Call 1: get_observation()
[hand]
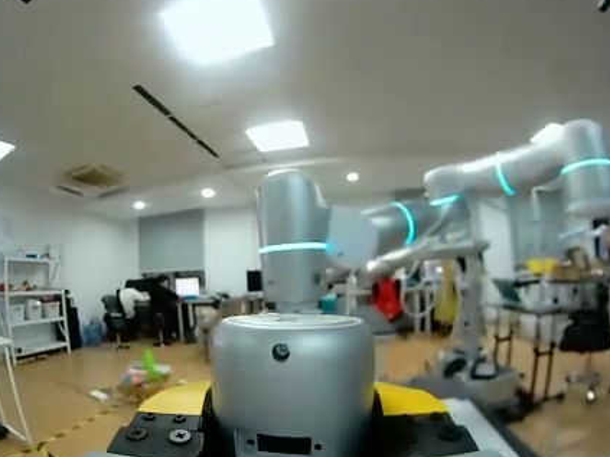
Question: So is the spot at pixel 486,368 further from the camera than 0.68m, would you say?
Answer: yep

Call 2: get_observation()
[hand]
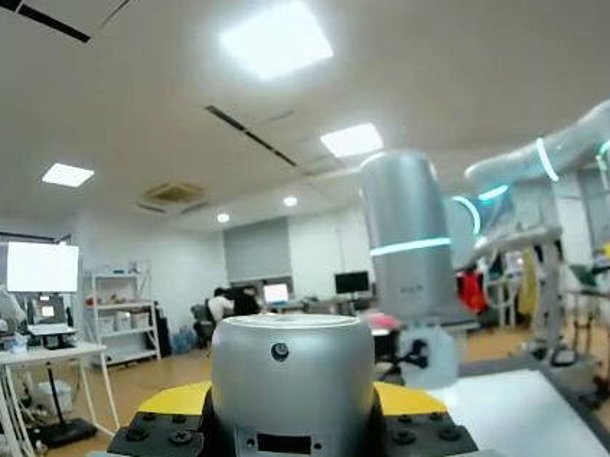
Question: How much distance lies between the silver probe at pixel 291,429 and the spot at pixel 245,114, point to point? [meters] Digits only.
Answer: 2.91

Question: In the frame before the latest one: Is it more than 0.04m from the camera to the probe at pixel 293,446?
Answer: yep

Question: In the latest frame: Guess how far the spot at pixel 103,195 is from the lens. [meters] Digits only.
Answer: 3.76

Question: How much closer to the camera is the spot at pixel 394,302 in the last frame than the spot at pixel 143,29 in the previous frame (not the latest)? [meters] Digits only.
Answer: 1.16

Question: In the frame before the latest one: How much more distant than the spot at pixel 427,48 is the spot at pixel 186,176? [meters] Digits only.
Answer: 2.24

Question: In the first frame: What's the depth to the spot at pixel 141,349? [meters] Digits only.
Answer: 4.03

